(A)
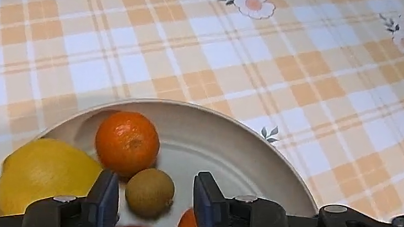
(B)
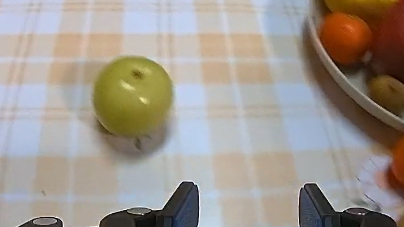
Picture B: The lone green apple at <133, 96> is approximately 0.046 metres in width.
